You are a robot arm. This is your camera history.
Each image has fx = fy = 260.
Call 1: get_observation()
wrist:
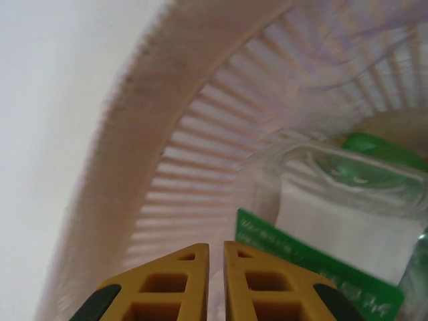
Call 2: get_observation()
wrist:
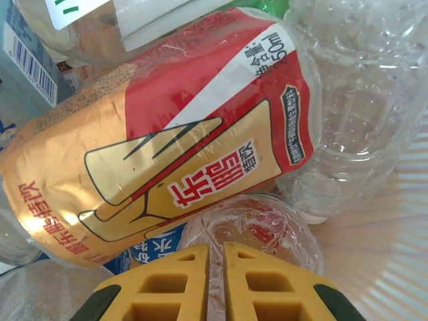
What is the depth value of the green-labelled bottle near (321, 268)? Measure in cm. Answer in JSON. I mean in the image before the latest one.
{"value_cm": 7.9}
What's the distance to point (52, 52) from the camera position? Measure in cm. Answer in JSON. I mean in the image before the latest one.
{"value_cm": 23.7}
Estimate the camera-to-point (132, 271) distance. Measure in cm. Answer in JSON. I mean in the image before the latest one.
{"value_cm": 7.0}
